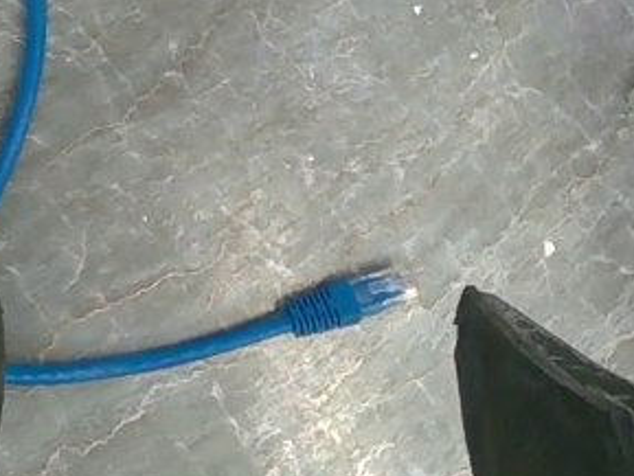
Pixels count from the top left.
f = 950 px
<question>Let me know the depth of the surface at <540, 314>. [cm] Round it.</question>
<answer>35 cm</answer>
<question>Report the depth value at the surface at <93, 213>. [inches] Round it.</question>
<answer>11 in</answer>
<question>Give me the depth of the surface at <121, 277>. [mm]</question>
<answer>293 mm</answer>
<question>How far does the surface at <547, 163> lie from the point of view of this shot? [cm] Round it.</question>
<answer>34 cm</answer>
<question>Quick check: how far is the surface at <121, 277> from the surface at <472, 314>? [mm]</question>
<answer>173 mm</answer>
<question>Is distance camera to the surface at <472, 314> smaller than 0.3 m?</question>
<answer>yes</answer>
